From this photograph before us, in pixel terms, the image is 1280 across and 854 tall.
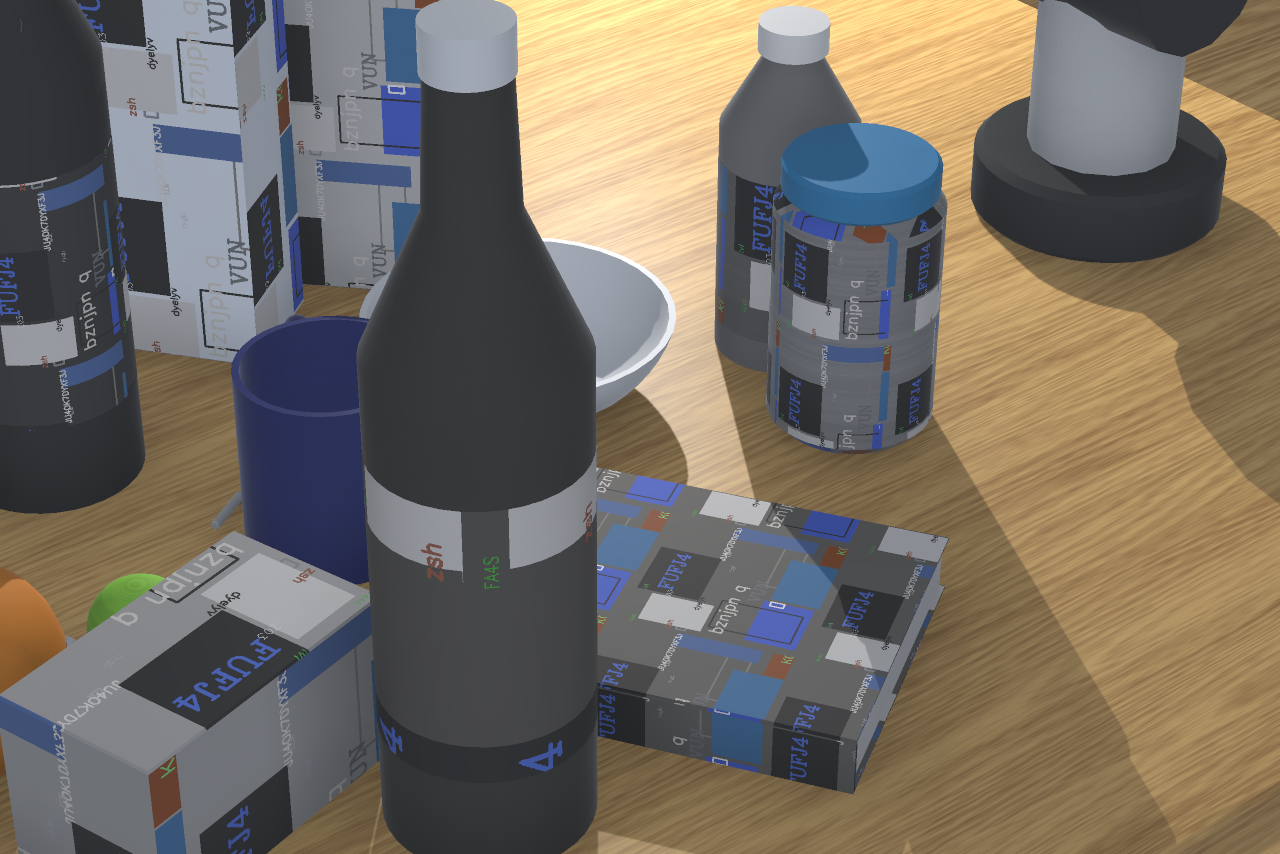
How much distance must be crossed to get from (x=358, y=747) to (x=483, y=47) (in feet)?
0.95

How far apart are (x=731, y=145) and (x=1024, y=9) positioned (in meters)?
0.42

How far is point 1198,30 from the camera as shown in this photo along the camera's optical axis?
128.3cm

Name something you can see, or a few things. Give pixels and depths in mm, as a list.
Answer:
- jar [855,287]: 1140 mm

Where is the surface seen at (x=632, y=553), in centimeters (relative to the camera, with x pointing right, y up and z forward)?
(-0.3, -4.8, 108.9)

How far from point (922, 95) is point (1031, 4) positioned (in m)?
2.39

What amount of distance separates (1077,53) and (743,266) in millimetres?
201

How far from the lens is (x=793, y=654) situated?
1.04 meters

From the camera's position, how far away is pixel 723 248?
1.23 metres

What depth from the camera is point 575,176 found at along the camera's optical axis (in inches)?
55.01

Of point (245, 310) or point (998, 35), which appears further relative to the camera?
point (998, 35)

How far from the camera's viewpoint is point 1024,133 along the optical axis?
4.468 ft

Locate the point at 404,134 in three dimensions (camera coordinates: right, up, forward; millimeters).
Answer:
(-104, 129, 1256)

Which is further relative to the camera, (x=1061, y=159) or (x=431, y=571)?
(x=1061, y=159)

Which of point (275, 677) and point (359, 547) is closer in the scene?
point (275, 677)

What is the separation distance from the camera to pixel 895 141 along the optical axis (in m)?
1.16

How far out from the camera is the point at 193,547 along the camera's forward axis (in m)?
1.13

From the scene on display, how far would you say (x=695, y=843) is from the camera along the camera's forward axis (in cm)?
98.5
